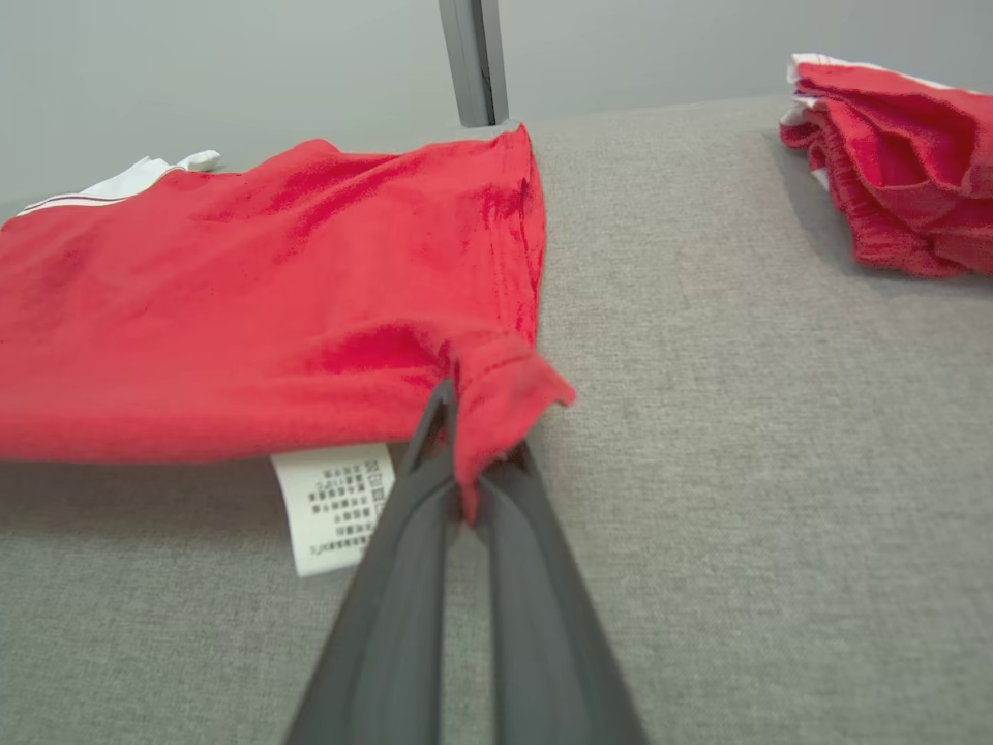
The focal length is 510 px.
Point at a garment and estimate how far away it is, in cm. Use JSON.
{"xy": [979, 182], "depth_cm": 15.7}
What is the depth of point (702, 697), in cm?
12.3
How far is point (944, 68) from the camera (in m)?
0.534
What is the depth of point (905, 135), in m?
0.175
